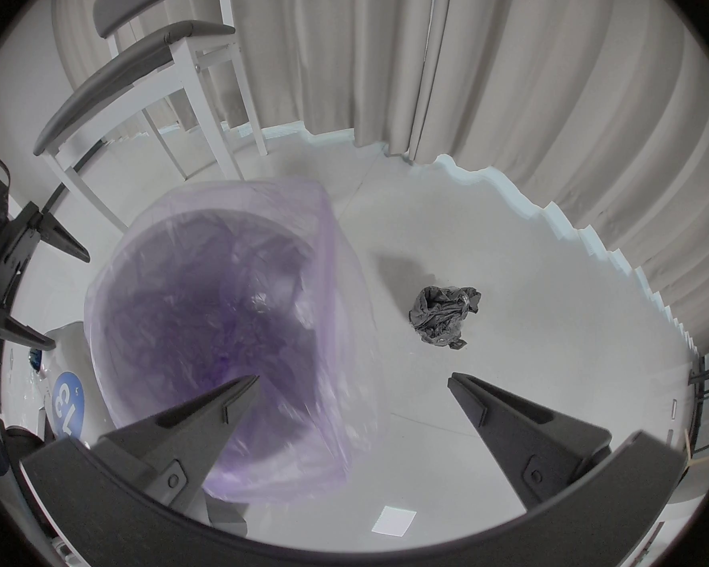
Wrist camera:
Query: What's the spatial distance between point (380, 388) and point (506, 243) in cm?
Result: 48.2 cm
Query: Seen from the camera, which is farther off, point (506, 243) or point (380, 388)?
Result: point (506, 243)
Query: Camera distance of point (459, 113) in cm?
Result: 43.6 cm
